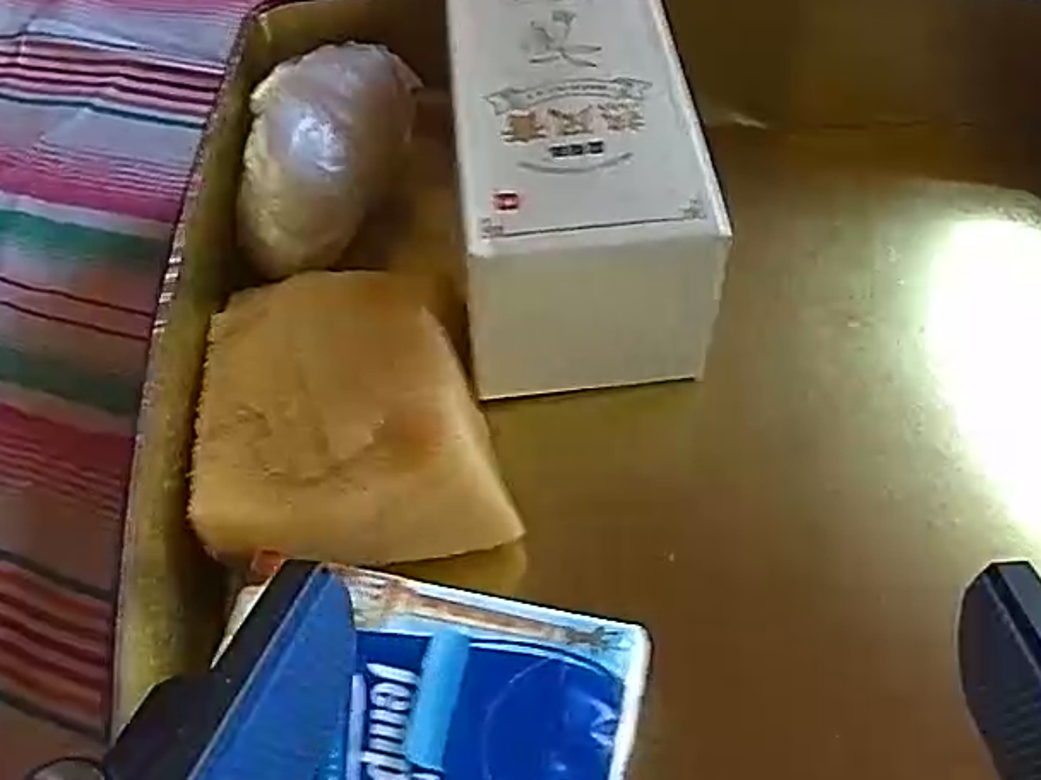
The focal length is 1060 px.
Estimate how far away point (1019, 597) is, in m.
0.101
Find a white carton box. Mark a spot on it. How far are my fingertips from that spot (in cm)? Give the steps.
Where the fingertips would meet: pixel (653, 565), depth ~ 13.1 cm
White carton box: pixel (596, 226), depth ~ 20.4 cm
Ahead = object depth - fingertip depth = 20.4 - 13.1 = 7.3 cm
Right of the fingertips ~ -1.1 cm
Down from the fingertips ~ -4.7 cm
Total distance = sqrt(ahead**2 + right**2 + down**2) = sqrt(7.3**2 + (-1.1)**2 + (-4.7)**2) = 8.8 cm
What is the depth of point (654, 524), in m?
0.223
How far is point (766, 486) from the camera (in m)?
0.232
